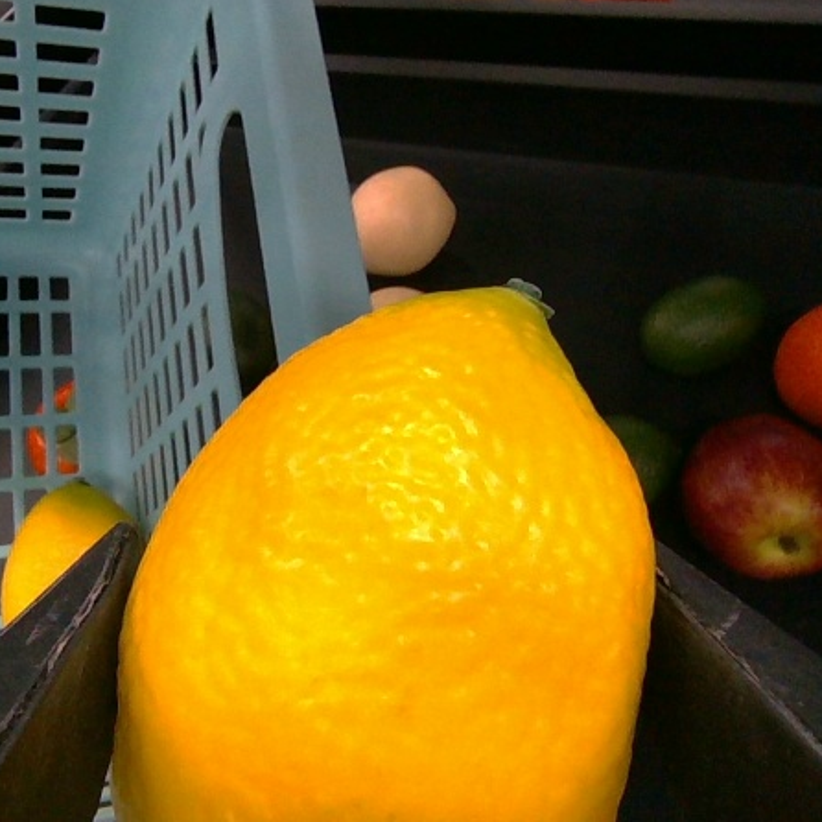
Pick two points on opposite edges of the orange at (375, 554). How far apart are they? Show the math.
True size ≈ 5.4 cm
Opposite edges: (146, 554), (653, 554)
Apparent size = 653 - 146 = 507 px
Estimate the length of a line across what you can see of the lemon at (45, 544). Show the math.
True size ≈ 4.9 cm
Opposite edges: (3, 578), (106, 495)
Apparent size = sqrt((106 - 3)^2 + (578 - 495)^2) = 132 px
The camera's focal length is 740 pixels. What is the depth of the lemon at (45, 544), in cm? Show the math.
Distance = focal length * true size / apparent size = 740 * 4.9 / 132 = 27.5 cm
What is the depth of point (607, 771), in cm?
7.1
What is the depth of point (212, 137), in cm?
21.1
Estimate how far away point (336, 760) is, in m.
0.065
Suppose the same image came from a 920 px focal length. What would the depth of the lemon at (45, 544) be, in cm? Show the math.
Distance = focal length * true size / apparent size = 920 * 4.9 / 132 = 34.2 cm
